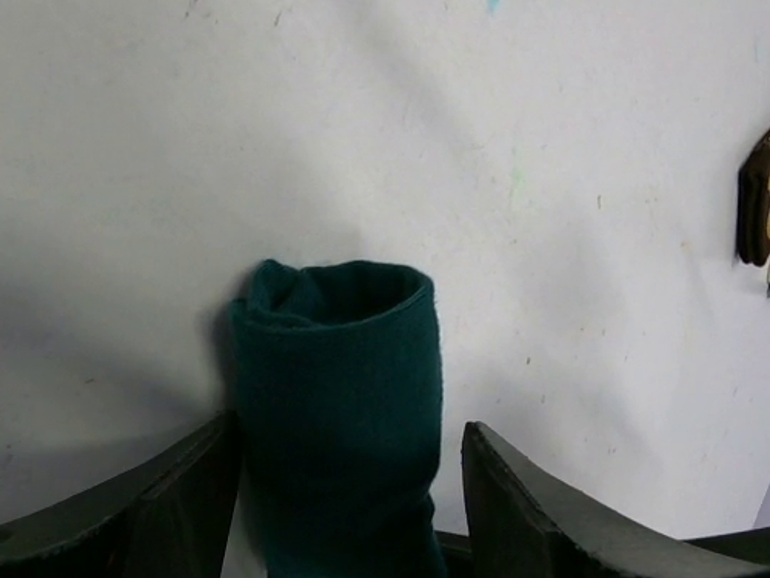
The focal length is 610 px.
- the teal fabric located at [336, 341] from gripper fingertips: 3.3 cm.
